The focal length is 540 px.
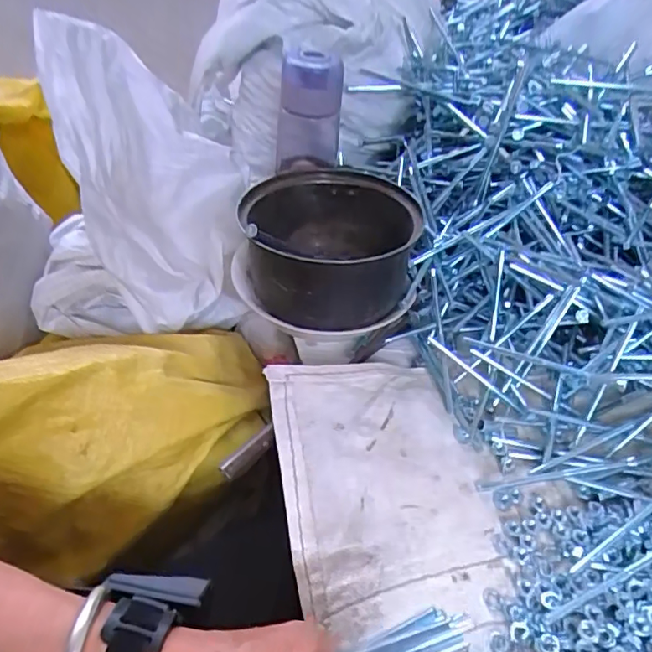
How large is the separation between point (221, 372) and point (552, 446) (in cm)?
32.1

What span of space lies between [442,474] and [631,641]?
0.536ft

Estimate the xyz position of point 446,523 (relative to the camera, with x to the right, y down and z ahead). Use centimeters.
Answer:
(9.3, 15.3, 41.6)

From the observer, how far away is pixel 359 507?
1.353 feet

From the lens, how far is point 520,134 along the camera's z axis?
0.539 metres

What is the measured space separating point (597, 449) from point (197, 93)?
633 millimetres

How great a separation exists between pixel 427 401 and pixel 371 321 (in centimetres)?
9.5

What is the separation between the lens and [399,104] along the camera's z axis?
55.6 centimetres

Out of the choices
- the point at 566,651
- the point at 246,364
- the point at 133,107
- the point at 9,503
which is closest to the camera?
the point at 566,651

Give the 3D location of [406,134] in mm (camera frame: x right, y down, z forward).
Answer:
(92, -220, 617)

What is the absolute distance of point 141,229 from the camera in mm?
554

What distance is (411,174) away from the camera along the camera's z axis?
0.552 m

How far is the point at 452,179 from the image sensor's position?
0.571m

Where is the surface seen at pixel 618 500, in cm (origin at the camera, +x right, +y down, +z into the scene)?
(24.3, 14.6, 44.6)

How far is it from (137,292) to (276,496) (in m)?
0.272

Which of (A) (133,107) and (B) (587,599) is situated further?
(A) (133,107)

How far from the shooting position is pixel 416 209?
0.493 meters

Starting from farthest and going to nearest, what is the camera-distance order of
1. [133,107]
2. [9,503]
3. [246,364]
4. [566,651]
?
[246,364] → [133,107] → [9,503] → [566,651]

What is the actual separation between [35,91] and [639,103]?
2.202 ft

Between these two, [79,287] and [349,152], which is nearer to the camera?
[79,287]

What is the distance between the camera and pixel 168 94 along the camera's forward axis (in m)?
0.532

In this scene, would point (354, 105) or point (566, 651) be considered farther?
point (354, 105)

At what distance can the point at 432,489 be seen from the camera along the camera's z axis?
17.01 inches
